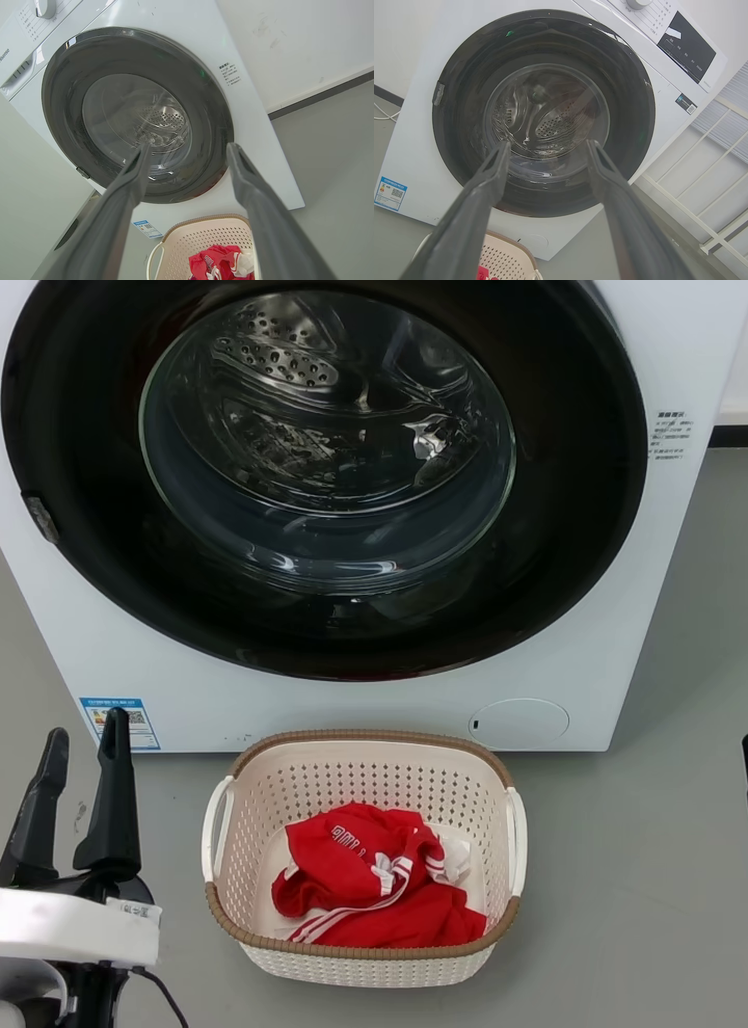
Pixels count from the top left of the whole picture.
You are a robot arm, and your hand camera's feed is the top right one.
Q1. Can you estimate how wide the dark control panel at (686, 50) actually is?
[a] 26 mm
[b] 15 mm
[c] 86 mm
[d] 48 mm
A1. c

